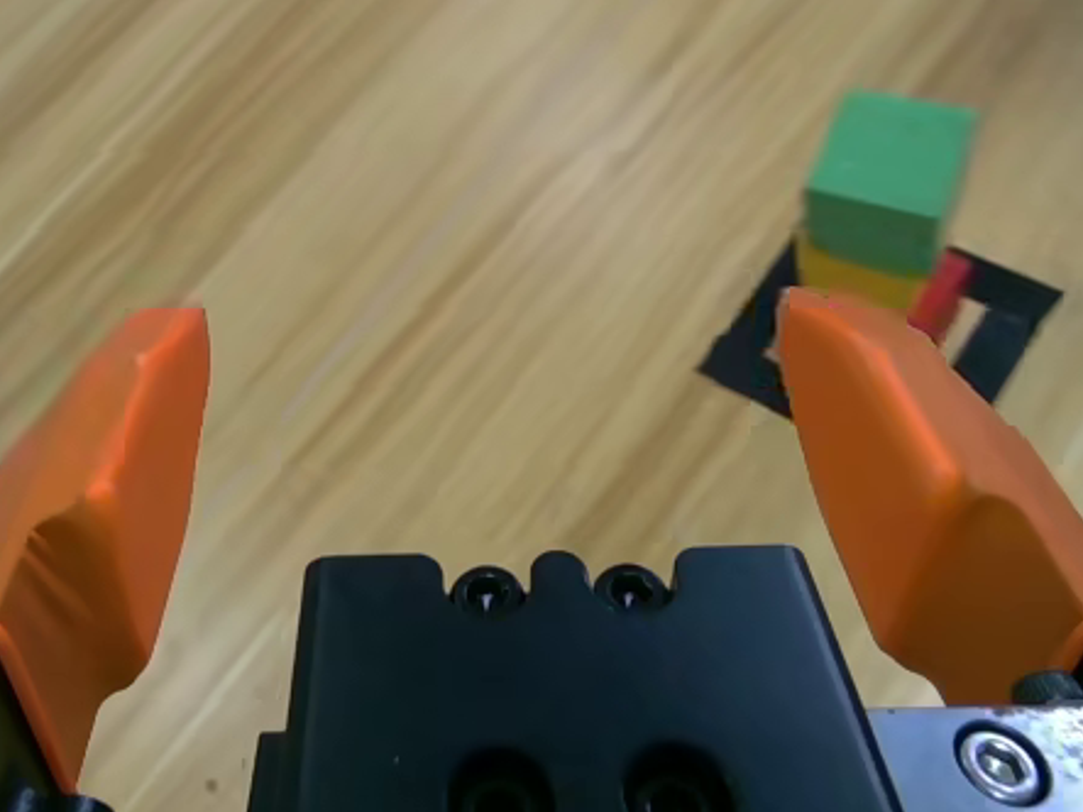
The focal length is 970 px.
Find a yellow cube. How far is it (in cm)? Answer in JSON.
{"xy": [820, 270], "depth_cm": 33.6}
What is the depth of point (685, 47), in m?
0.501
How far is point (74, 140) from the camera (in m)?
0.644
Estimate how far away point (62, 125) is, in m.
0.658
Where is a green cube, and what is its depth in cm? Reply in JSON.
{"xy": [886, 182], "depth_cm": 28.8}
